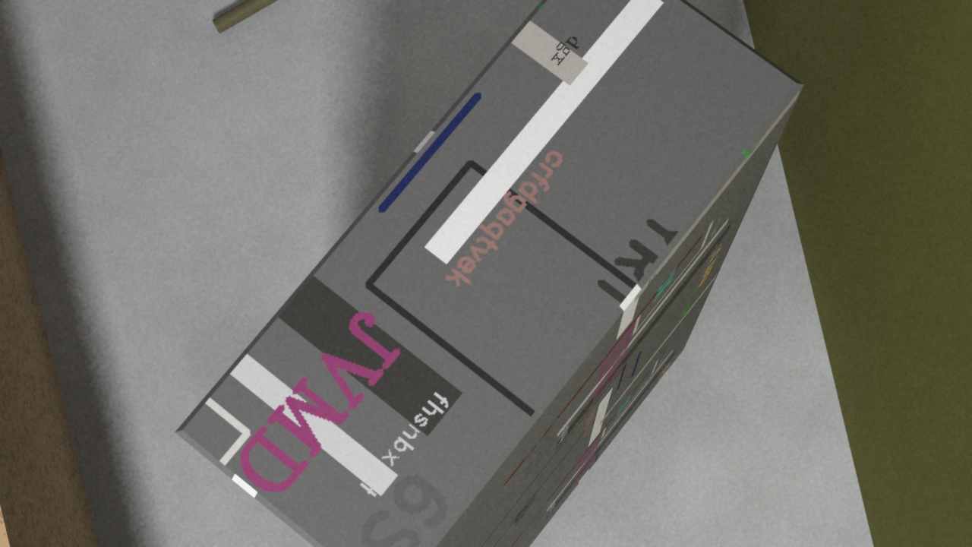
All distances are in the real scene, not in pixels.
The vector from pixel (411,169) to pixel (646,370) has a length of 11.8 centimeters.
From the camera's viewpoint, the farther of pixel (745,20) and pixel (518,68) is pixel (745,20).
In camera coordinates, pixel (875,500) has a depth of 36.7 centimeters.
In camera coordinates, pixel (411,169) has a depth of 22.1 centimeters.
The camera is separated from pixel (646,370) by 32.7 centimeters.
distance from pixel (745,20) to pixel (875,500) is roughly 12.4 centimeters
